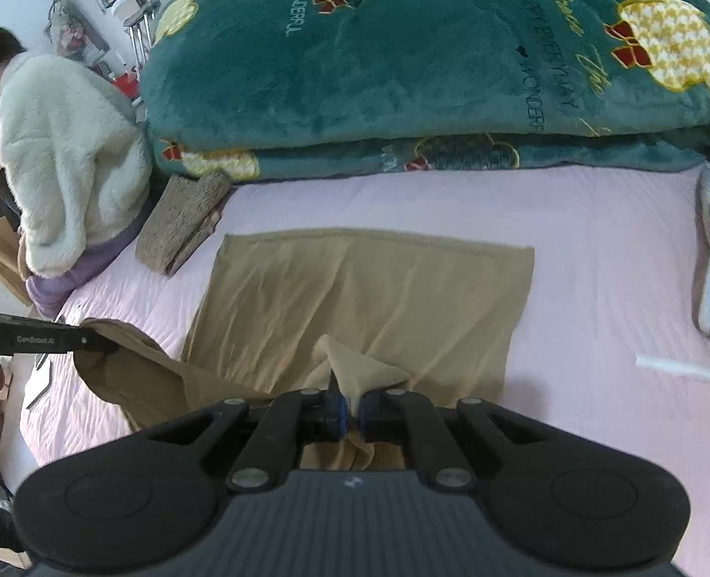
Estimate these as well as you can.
| depth to pixel 450,12 | 35.8 centimeters |
| camera range to pixel 401,248 | 44.3 centimeters |
| dist pixel 401,248 to pixel 450,12 | 35.5 centimeters |
| pixel 610,87 distance to camera | 30.2 centimeters |
| pixel 367,252 z-depth | 45.4 centimeters |
| pixel 335,299 distance from viewpoint | 42.8 centimeters |
